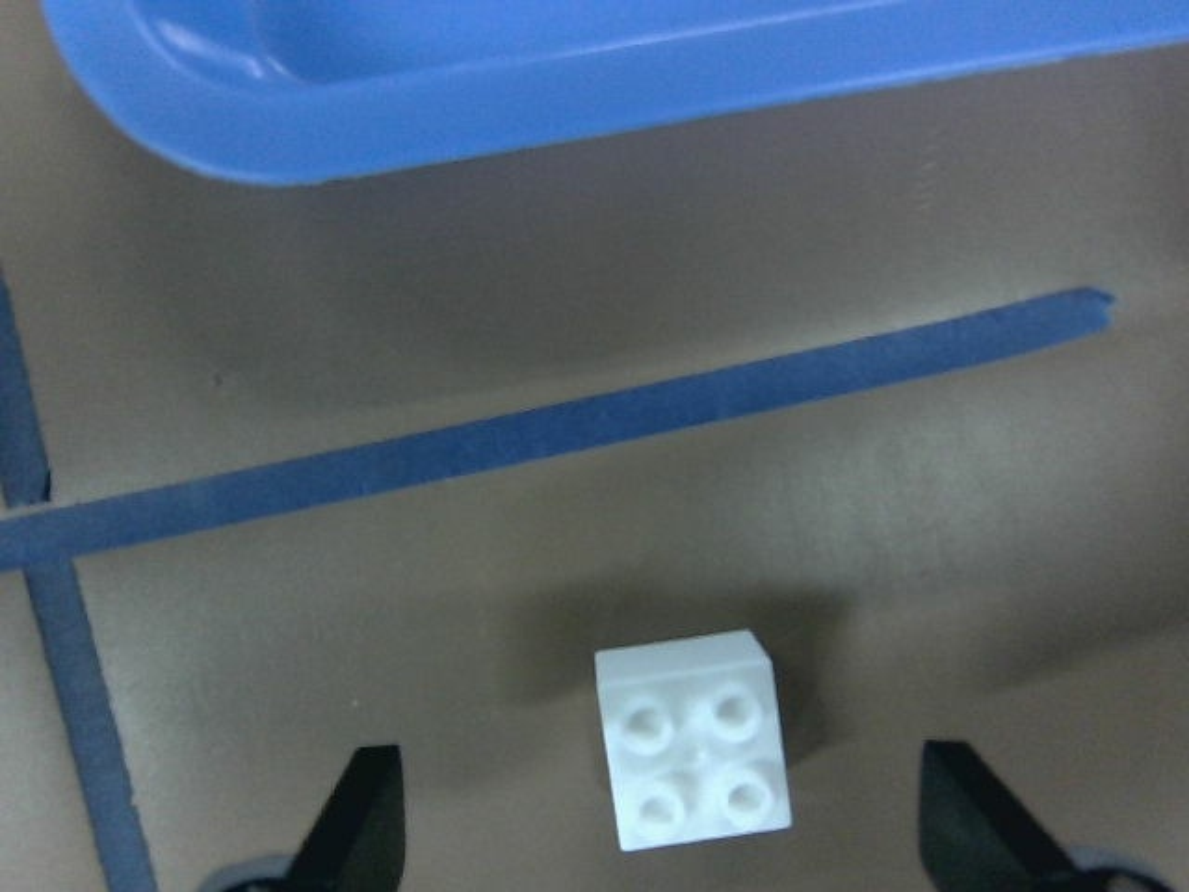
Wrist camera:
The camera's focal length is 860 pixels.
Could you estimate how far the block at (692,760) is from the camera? 156 millimeters.
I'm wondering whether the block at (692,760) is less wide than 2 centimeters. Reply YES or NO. NO.
